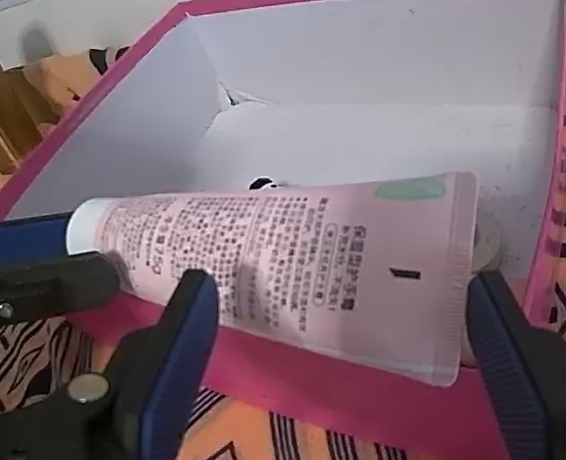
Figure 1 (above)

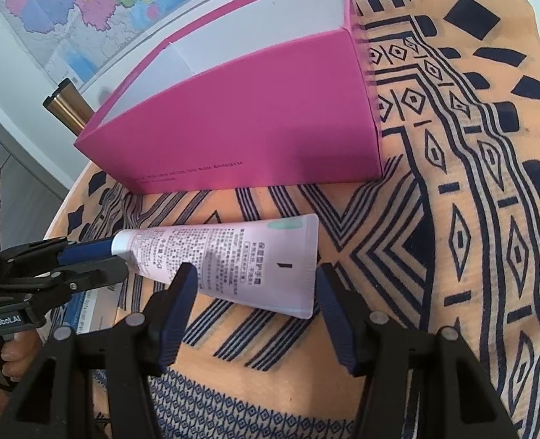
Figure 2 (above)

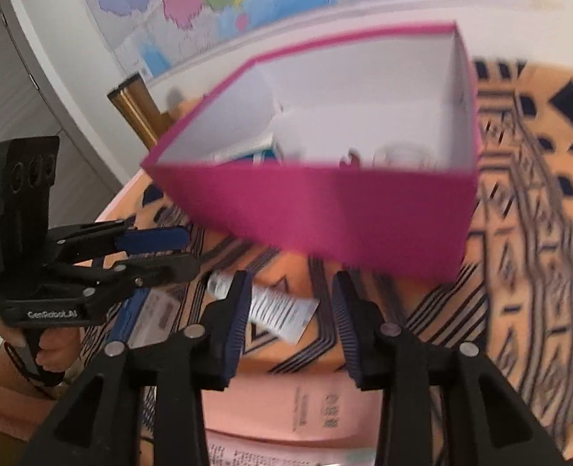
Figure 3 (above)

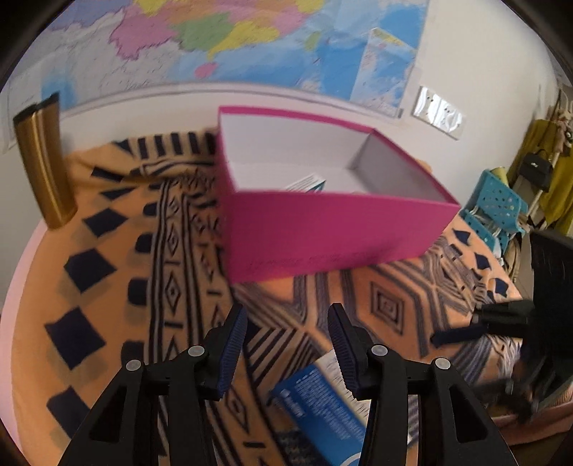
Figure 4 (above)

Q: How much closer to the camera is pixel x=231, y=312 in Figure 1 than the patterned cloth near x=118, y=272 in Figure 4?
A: 1.3 inches
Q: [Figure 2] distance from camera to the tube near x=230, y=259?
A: Approximately 5.2 inches
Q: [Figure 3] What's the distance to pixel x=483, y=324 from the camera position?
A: Approximately 5.2 inches
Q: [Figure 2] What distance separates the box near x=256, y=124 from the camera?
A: Approximately 5.6 inches
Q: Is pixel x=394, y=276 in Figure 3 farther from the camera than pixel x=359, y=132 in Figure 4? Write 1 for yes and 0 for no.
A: 0
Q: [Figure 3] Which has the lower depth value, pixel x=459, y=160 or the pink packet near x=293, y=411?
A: The pink packet near x=293, y=411
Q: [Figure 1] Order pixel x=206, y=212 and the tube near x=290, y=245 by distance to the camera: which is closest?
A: The tube near x=290, y=245
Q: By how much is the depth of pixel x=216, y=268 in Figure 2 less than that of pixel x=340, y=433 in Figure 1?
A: 4.2 inches
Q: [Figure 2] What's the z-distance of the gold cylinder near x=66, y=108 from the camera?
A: Approximately 14.6 inches
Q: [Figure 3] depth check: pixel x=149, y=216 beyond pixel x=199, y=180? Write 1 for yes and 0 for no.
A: 1
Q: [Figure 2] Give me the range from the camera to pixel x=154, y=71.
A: Approximately 12.0 inches
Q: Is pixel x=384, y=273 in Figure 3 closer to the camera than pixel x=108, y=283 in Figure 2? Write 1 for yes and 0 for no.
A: 0
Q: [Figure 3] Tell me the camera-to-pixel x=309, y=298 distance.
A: Approximately 8.0 inches
